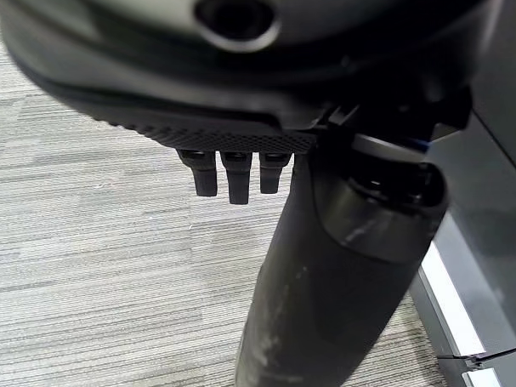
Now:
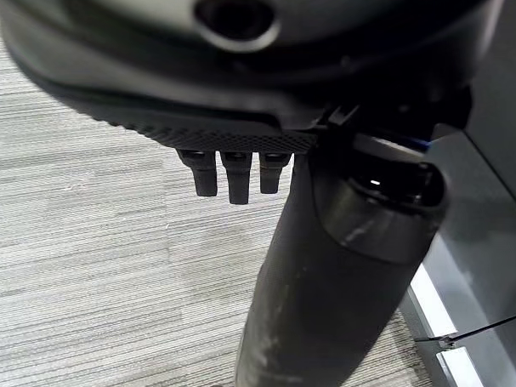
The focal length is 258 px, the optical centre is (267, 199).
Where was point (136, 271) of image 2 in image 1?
[160, 269]
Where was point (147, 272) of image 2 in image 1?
[170, 271]
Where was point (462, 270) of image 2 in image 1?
[492, 287]
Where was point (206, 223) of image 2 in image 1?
[228, 225]
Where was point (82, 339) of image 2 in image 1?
[107, 333]
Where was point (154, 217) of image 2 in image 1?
[178, 217]
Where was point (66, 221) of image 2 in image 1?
[96, 218]
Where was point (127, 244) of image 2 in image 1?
[152, 242]
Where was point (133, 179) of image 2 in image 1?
[160, 179]
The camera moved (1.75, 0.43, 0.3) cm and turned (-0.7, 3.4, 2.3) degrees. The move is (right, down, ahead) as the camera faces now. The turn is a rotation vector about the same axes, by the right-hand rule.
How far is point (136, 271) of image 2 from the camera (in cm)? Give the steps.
Same point in image 1: (160, 269)
Lens distortion: small
Corrected for the turn = (160, 269) rotated by (0.7, -3.4, -2.3) degrees = (145, 272)
Shift in x = 145 - 136 = 9 px, too small to triangulate
Estimated depth ≈ 56.7 cm
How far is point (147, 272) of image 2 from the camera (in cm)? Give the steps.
Same point in image 1: (170, 271)
Lens distortion: small
Corrected for the turn = (170, 271) rotated by (0.7, -3.4, -2.3) degrees = (155, 274)
Shift in x = 155 - 147 = 8 px, too small to triangulate
Estimated depth ≈ 56.8 cm
